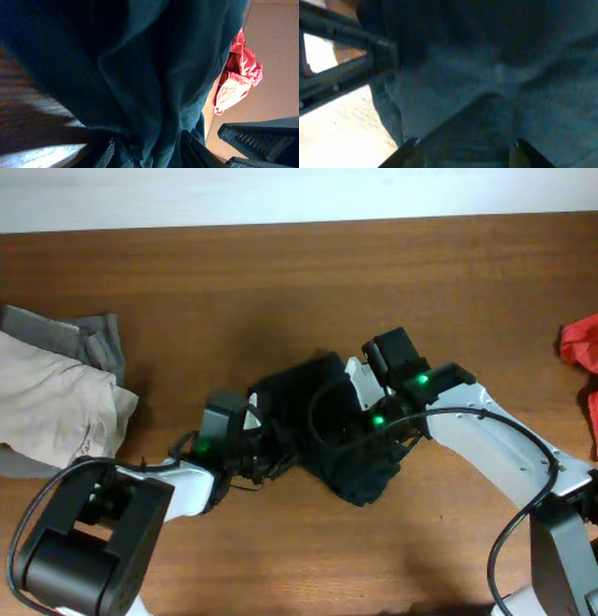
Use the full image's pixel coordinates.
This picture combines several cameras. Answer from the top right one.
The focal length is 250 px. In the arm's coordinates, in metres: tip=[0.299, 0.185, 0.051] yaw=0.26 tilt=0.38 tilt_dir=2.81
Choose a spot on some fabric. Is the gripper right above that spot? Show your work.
Fabric: pixel (529, 24)
Spot straight below the gripper: (495, 101)
Offset right in the image ≈ 0.016 m
Offset up in the image ≈ 0.046 m
Image right, in the arm's axes = (cos(yaw), sin(yaw)) = (cos(0.26), sin(0.26)) = (0.966, 0.257)
Image up, in the arm's axes = (-sin(yaw), cos(yaw)) = (-0.257, 0.966)
Move = offset right × image right + offset up × image up = 0.016 × (0.966, 0.257) + 0.046 × (-0.257, 0.966) = (0.004, 0.049) m
Target = tip + move = (0.299, 0.185) + (0.004, 0.049) = (0.303, 0.234) m
Length of the move = √(0.004² + 0.049²) = 0.049 m
Lined up (within 0.02 m)? 0.049 ≥ 0.02, so no
